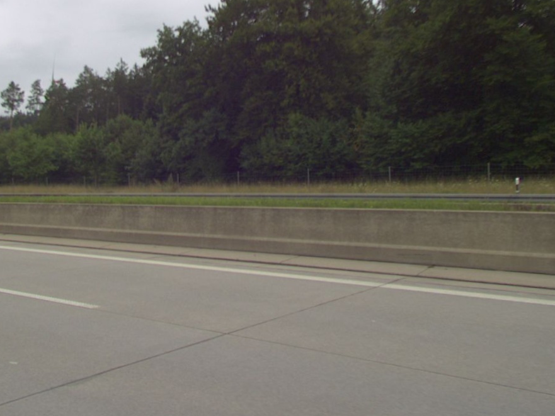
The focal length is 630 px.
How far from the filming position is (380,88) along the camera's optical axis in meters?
49.0

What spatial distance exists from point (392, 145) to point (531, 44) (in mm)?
10999

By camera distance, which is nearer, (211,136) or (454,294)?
(454,294)

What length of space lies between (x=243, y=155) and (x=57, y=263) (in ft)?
149

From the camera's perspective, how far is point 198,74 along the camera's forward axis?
206ft

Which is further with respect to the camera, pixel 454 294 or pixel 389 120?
pixel 389 120

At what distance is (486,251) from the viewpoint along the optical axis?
10759 mm

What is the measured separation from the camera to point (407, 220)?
1143 cm

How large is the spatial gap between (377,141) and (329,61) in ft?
35.1

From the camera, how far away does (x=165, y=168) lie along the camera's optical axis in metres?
74.3

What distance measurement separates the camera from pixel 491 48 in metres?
48.6

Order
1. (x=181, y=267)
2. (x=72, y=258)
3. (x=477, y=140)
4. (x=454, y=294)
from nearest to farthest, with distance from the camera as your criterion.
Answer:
(x=454, y=294), (x=181, y=267), (x=72, y=258), (x=477, y=140)

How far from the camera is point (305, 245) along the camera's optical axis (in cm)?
1242

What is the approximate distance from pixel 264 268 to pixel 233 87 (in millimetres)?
49688

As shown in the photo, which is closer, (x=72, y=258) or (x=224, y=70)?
(x=72, y=258)

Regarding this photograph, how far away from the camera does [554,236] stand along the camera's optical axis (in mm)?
10255

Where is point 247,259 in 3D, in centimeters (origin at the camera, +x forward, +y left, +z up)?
(1248, 63, -98)

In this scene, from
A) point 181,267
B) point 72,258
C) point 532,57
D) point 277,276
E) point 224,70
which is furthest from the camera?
point 224,70

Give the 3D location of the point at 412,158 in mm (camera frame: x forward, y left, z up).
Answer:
(49426, -9931, 3626)

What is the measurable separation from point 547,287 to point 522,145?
126 ft

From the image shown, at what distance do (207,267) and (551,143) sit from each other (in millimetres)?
41258

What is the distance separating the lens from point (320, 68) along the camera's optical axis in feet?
187

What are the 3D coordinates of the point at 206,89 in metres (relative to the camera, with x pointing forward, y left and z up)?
(65.91, 7.52, 12.23)
